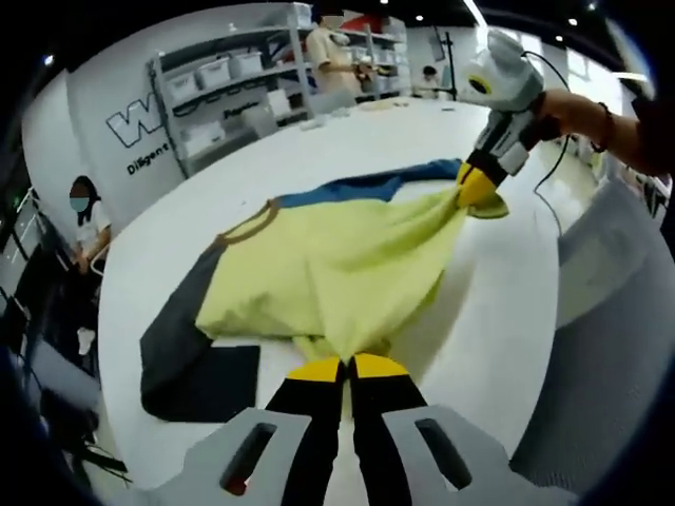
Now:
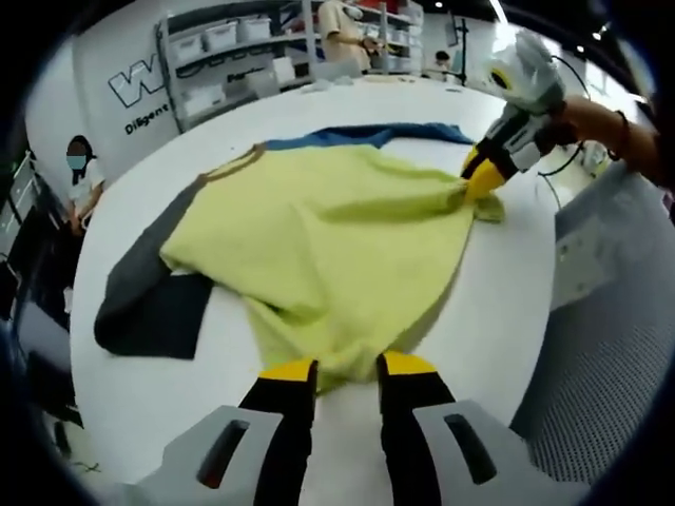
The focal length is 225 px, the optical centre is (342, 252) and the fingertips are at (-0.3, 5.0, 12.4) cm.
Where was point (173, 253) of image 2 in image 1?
[209, 323]
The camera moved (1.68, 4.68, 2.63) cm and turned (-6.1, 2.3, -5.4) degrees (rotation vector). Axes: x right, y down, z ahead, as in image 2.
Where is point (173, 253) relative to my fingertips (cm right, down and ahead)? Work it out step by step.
Same point in image 1: (209, 323)
Lens distortion: too large to triangulate
Depth ≈ 19.6 cm
Right of the camera ≈ -18.6 cm
Down from the camera ≈ 0.1 cm
From the fingertips = (right, down, depth) - fingertips = (-18.6, 0.1, 19.6) - (-0.3, 5.0, 12.4) = (-18.3, -4.9, 7.2) cm
Between the fingers? no
